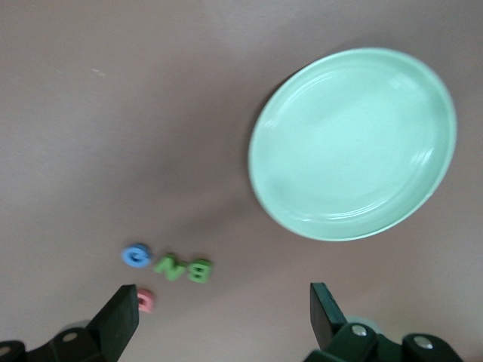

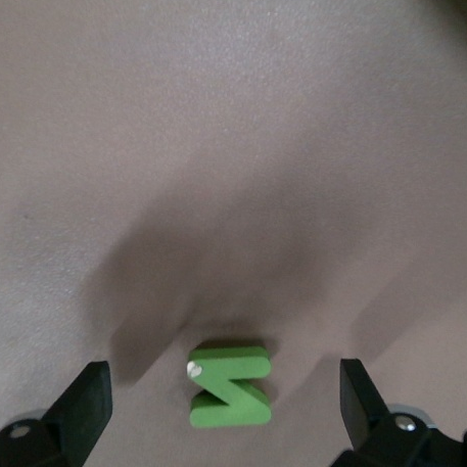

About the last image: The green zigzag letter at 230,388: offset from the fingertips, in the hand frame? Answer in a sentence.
Go 3 millimetres to the right, 2 millimetres down and 13 millimetres back.
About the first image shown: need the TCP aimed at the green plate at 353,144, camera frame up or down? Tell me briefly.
Up.
